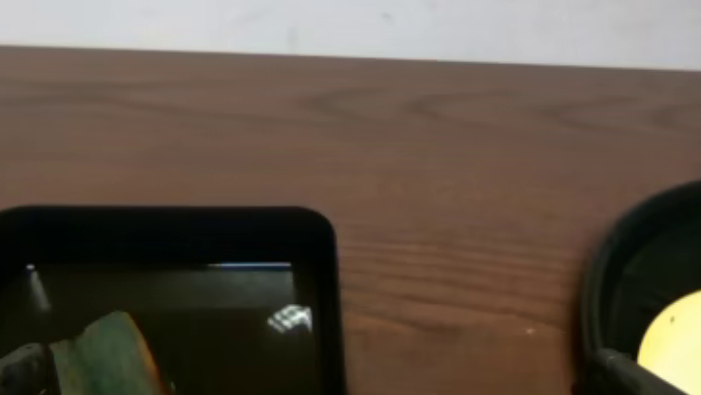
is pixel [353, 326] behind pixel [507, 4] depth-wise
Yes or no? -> No.
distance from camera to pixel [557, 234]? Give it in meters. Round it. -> ~0.40 m.
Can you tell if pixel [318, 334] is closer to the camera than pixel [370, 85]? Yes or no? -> Yes.
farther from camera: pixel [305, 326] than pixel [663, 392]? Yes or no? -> Yes.
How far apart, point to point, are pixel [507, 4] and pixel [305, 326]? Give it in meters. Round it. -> ~0.39 m.
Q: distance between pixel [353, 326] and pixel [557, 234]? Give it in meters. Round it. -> ~0.15 m.
